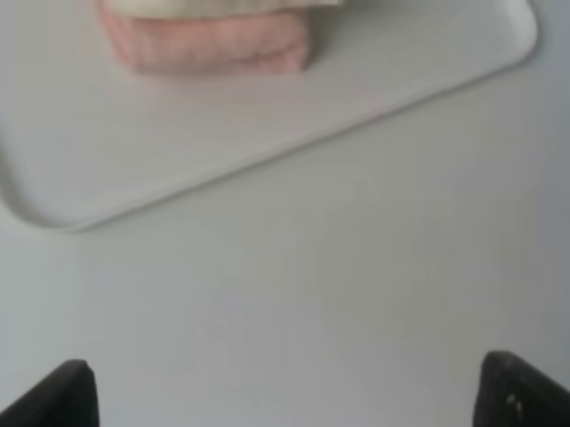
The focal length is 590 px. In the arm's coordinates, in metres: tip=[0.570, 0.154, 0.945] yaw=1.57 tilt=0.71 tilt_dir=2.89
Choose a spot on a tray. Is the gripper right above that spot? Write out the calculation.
Tray: at (191, 135)
Going straight down, the gripper lands at: (188, 394)
Error right in the picture: about -0.003 m
Error up in the picture: about 0.155 m
Picture right, in the arm's axes = (cos(yaw), sin(yaw)) = (cos(1.57), sin(1.57)) = (0.001, 1.000)
Picture up, in the arm's axes = (-sin(yaw), cos(yaw)) = (-1.000, 0.001)
Move = error right * picture right + error up * picture up = -0.003 * (0.001, 1.000) + 0.155 * (-1.000, 0.001) = (-0.155, -0.003) m
New position = tip + move = (0.570, 0.154) + (-0.155, -0.003) = (0.415, 0.151) m
Length of the move = sqrt((-0.155)^2 + (-0.003)^2) = 0.155 m
Lined up (within 0.02 m)? 0.155 >= 0.02, so no
